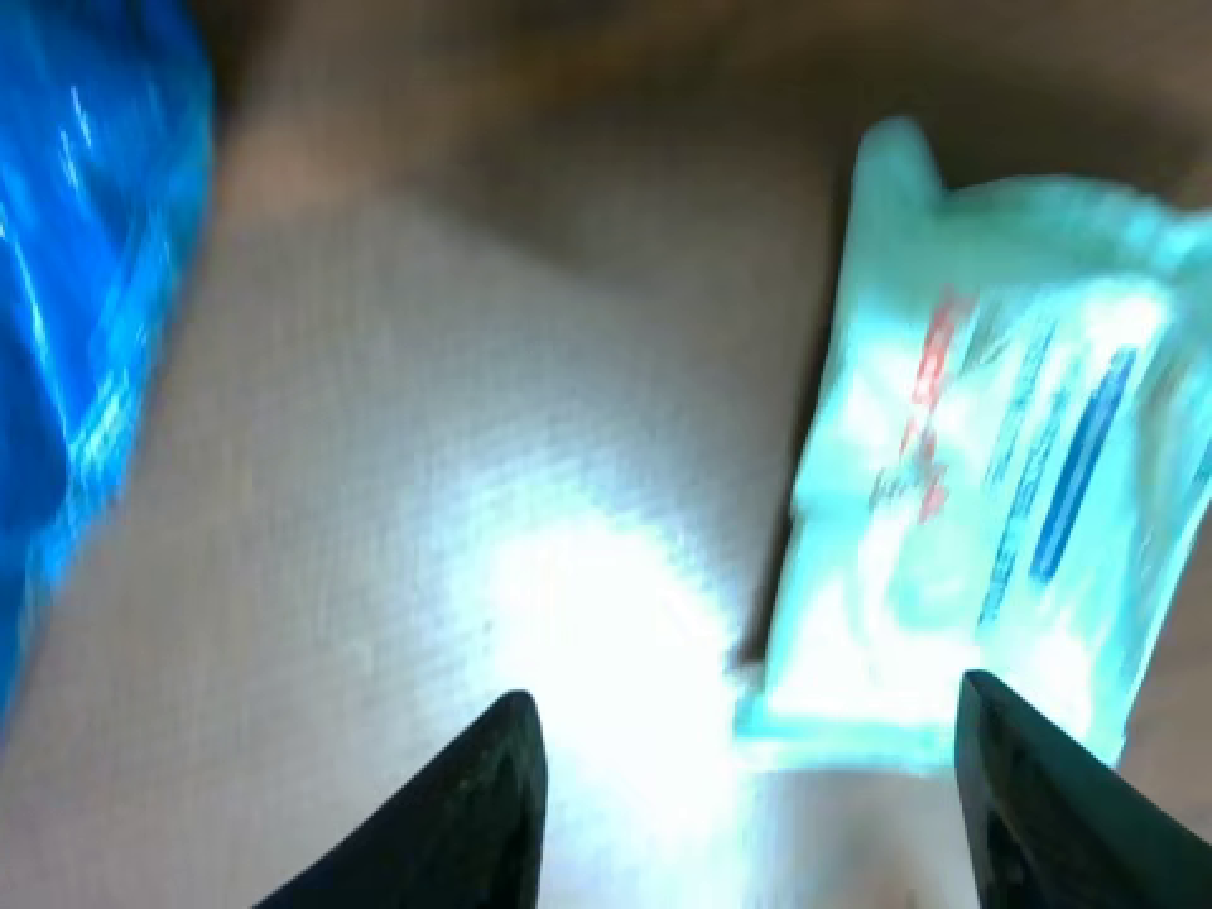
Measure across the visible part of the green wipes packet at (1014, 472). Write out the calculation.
True span ~ 13.8 cm
Endpoints: (938, 767), (1090, 180)
Span in the image = sqrt((1090 - 938)**2 + (767 - 180)**2) = 606 px
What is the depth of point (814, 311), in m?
0.158
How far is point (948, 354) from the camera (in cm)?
15.2
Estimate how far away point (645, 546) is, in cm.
17.1
